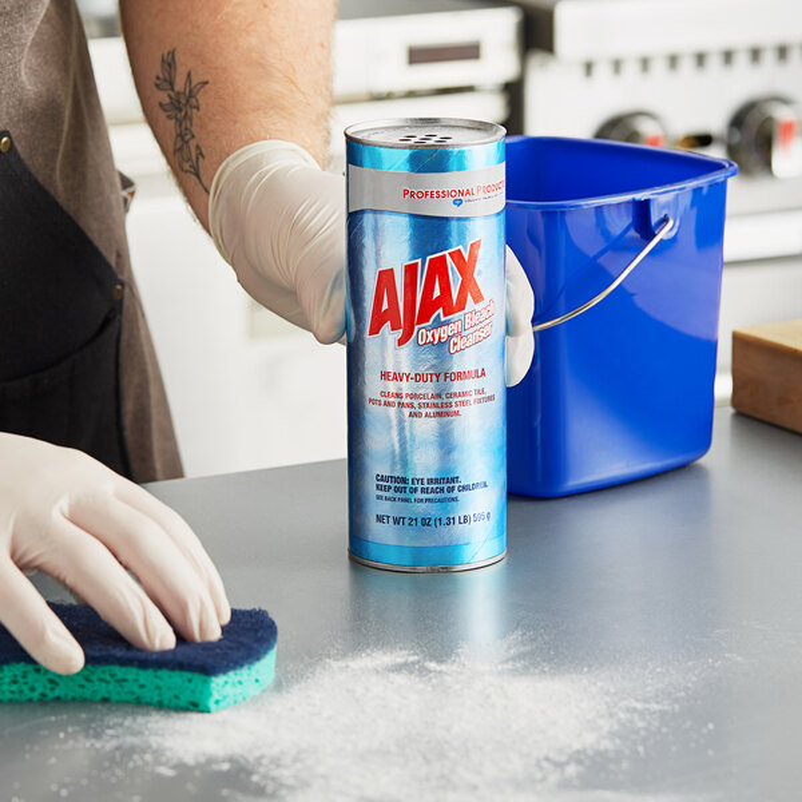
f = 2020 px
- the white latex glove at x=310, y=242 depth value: 1016 millimeters
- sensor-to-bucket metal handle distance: 1009 millimeters
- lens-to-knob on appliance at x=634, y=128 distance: 1765 millimeters
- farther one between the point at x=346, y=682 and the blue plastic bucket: the blue plastic bucket
